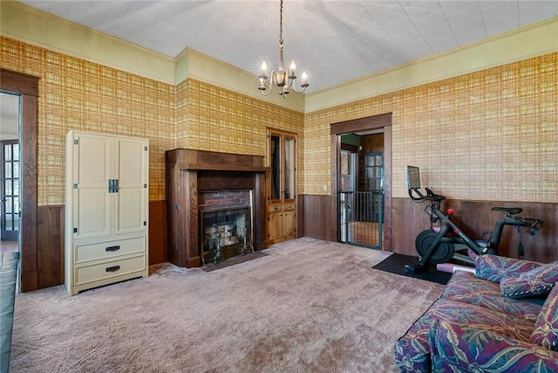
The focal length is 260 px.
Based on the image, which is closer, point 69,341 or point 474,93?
point 69,341

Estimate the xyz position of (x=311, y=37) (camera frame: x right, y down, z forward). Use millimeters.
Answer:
(486, -2204, 3840)

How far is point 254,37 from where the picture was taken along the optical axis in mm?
3834

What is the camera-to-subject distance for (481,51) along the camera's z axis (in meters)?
4.02

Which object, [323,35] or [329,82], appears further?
[329,82]

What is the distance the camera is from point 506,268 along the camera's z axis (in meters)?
2.21

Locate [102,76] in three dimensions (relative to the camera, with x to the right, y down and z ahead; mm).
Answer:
(-2503, -1557, 3660)

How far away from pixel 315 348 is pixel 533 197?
383cm

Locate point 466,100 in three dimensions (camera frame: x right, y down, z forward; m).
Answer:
(3.01, -1.38, 4.16)

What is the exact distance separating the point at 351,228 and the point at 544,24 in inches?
216

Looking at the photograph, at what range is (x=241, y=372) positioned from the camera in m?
1.79

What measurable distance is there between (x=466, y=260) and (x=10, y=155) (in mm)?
9316

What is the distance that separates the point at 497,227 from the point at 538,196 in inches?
33.2

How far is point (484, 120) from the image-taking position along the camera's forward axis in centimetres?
400

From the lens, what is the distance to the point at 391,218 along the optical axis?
4902 mm

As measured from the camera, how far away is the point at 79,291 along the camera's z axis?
10.1 ft

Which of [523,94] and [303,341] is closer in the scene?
[303,341]

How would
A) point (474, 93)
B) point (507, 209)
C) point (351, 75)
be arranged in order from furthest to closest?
point (351, 75) > point (474, 93) > point (507, 209)

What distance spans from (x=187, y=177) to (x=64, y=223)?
1.63 m

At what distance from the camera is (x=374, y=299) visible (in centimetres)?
290

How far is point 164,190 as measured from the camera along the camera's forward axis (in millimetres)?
4324

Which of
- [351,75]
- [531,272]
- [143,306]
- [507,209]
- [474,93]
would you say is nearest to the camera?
[531,272]

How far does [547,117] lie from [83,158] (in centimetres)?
609
